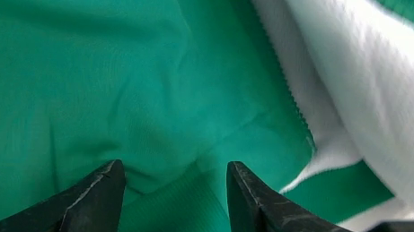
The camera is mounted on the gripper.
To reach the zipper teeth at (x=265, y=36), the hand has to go right.
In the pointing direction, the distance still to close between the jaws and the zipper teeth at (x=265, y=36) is 2 inches.
